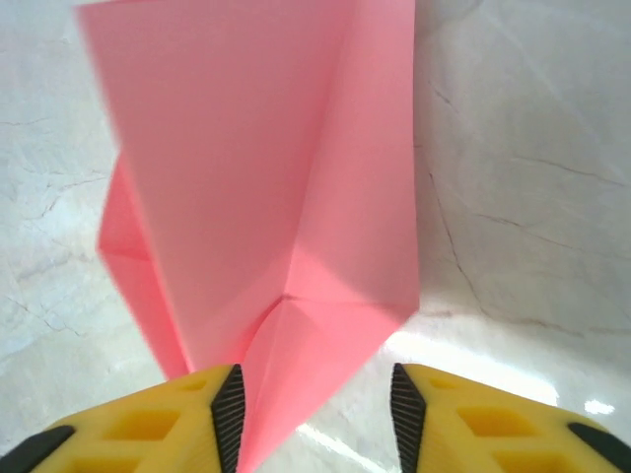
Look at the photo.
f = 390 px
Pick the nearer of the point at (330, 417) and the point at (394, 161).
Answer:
The point at (394, 161).
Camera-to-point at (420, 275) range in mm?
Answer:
Approx. 116 mm.
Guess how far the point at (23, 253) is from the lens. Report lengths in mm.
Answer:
Approx. 223 mm.
